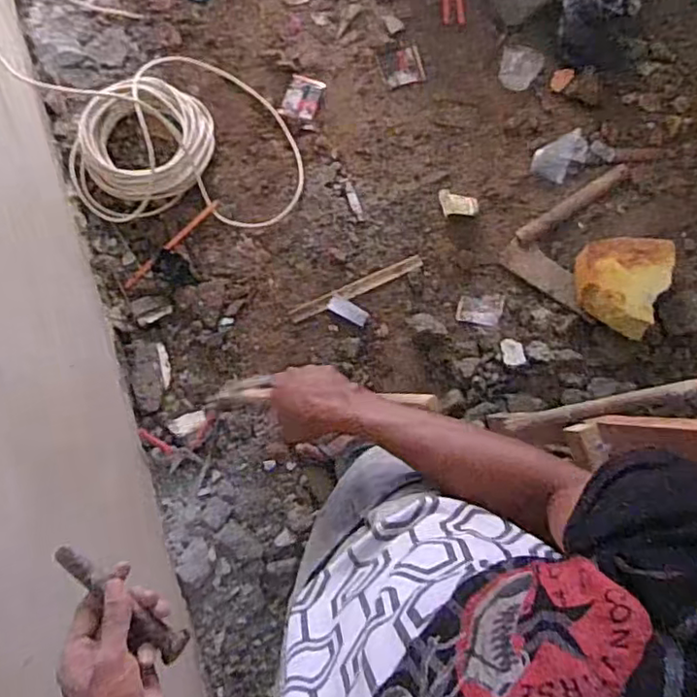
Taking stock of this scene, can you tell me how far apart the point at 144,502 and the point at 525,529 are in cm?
101.2

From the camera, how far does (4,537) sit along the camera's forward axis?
0.730 meters

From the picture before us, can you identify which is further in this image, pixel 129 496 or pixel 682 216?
pixel 682 216

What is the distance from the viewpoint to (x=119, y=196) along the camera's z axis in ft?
4.786

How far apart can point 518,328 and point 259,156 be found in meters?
0.765

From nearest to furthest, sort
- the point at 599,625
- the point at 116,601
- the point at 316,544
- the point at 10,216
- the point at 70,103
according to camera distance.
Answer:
the point at 599,625 → the point at 116,601 → the point at 316,544 → the point at 10,216 → the point at 70,103

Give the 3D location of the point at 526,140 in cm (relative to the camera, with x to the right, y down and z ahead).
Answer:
(45.5, -53.2, 160.5)

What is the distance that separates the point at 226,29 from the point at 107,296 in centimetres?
74.4

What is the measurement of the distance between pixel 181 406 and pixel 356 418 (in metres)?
0.949

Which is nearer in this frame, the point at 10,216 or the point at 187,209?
the point at 10,216

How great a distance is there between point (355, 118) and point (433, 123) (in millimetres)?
200

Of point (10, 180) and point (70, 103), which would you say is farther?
point (70, 103)

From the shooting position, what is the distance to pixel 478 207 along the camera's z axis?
1.554m

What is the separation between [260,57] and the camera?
158.9 centimetres

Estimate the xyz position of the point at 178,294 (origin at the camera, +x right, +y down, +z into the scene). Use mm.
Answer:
(-405, -128, 1496)

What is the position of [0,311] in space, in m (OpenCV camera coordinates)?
(-0.500, -0.054, 0.905)

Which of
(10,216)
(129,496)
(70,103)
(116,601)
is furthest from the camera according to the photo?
(70,103)

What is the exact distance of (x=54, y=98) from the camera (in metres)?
1.501

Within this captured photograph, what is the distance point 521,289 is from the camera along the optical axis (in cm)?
154.8

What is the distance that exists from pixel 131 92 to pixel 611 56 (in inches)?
46.82

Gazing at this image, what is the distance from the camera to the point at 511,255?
155.5cm

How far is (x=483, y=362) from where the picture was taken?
151.0 cm

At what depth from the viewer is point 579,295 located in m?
1.510
